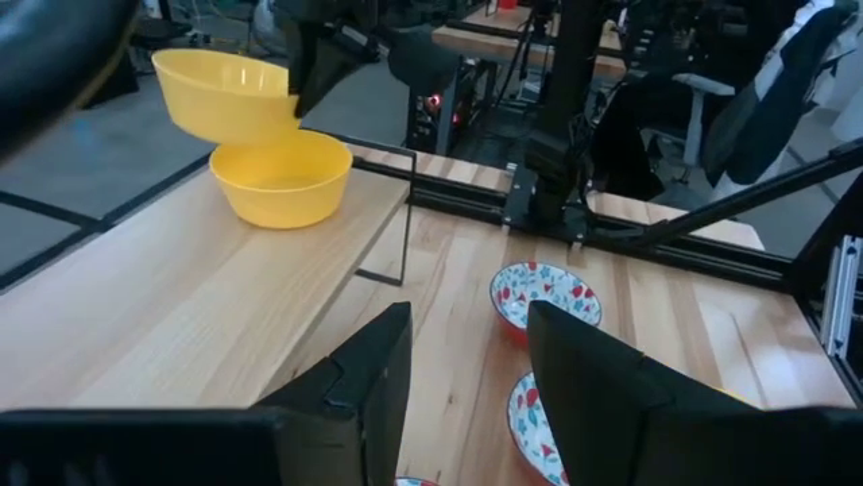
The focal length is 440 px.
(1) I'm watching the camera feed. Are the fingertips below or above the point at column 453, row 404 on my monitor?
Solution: In the picture, the fingertips are above the point at column 453, row 404.
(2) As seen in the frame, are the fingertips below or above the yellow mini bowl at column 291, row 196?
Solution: The fingertips appear below the yellow mini bowl at column 291, row 196 in the frame.
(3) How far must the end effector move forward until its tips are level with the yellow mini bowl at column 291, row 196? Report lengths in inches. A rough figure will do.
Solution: 9 inches or so.
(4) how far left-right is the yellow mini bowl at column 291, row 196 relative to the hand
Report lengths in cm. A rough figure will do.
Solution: Something like 12 centimeters to the left.
